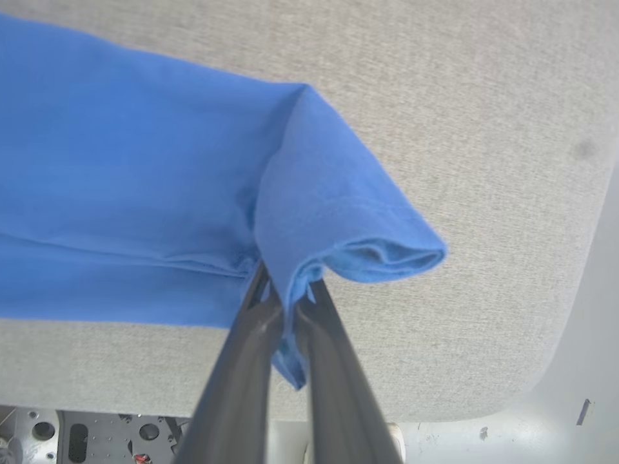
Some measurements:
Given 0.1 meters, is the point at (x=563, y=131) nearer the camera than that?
no

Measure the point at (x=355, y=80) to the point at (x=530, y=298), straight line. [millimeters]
roughly 208 millimeters

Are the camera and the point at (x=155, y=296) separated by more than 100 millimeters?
yes

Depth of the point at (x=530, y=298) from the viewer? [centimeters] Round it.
roughly 25 centimeters

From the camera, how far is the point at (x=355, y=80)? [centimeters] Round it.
roughly 18 centimeters

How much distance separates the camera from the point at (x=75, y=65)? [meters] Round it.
roughly 0.13 meters

